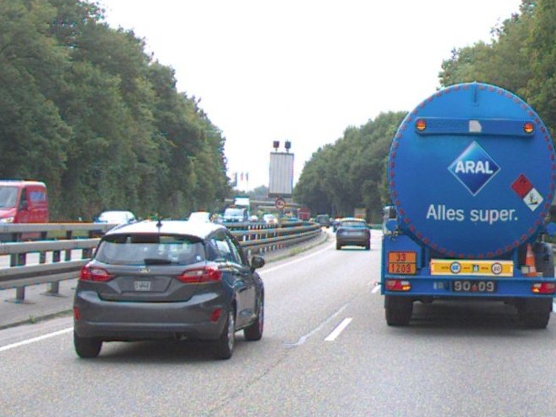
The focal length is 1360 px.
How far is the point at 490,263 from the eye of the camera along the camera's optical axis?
17983 millimetres

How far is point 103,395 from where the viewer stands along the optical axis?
39.7 ft

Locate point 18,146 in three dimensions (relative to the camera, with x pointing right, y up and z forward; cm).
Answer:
(-1440, 331, 7995)

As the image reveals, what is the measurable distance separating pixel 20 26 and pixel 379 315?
5920 cm

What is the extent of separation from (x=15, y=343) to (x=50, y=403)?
6.03m

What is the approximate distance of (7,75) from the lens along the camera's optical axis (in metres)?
81.4

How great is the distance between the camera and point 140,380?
43.4 ft

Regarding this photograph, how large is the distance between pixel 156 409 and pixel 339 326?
8822mm

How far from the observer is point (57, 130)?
8017 centimetres

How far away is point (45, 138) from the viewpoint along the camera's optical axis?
3211 inches

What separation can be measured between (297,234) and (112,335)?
61200 mm

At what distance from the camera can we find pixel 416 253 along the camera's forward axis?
18002mm

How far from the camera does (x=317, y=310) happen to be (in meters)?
23.9

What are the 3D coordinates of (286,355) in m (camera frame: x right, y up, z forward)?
(0.10, -1.61, 15.81)

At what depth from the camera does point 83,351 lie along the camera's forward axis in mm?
14340

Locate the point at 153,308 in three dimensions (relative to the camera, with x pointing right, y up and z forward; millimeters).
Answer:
(-1209, -950, 13774)
